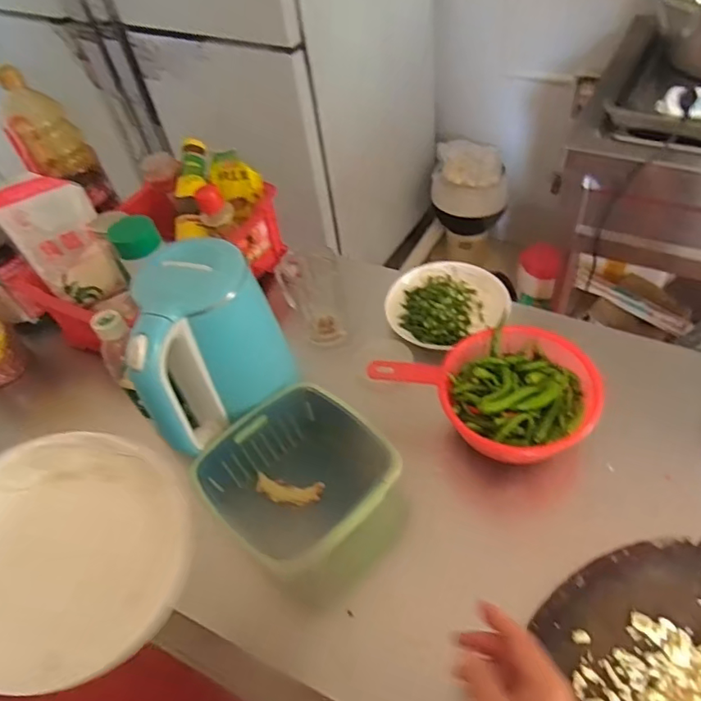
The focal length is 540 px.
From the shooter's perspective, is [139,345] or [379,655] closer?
[139,345]

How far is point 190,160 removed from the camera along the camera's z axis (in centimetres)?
96.2

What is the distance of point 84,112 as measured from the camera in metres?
1.779

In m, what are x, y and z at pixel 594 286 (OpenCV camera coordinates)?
(0.706, -0.178, 1.521)

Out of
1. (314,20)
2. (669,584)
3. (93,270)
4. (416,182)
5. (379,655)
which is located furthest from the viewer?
(416,182)

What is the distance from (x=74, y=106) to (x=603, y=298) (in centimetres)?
164.4

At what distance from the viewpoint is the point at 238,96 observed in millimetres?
1589

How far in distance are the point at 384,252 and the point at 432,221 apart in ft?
0.792

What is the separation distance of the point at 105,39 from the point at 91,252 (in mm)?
881

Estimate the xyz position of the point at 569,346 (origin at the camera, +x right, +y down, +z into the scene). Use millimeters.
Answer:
(271, -3, 645)

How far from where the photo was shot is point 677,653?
17.45 inches

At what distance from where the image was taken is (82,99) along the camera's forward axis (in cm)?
173.4

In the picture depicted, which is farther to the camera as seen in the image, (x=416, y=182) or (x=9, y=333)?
(x=416, y=182)

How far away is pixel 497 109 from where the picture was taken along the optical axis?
1778 millimetres

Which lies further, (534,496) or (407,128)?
(407,128)

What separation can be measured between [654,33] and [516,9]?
0.525 metres

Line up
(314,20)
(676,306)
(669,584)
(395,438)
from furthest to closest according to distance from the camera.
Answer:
(676,306), (314,20), (395,438), (669,584)

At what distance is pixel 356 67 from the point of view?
1.442 m

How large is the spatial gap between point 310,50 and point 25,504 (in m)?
1.153

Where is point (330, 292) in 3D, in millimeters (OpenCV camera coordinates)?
(-25, -80, 810)

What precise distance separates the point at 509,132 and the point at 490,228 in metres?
0.305

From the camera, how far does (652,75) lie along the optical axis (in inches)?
47.45

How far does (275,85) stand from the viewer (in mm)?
1565
